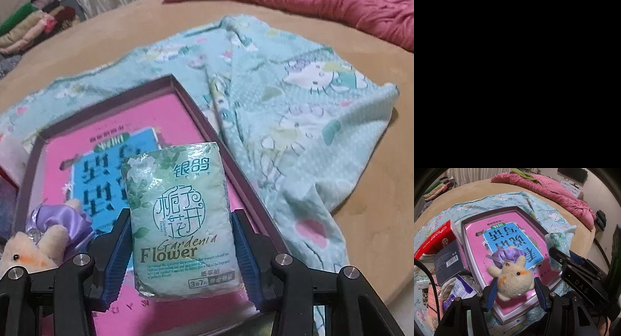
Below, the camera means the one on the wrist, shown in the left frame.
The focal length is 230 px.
### How far into the scene is the teal cartoon sheet at 303,106, counting from the camera in m? Answer in JSON.
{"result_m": 0.249}

### Pixel 285,127 — depth in m? Answer in JSON.
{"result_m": 0.234}

### How far would I have to move to get from pixel 229,101 to pixel 235,198 in a straight line in m? Answer in JSON.
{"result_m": 0.116}

### please estimate depth for pixel 229,101
[m] Answer in JSON.
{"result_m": 0.256}

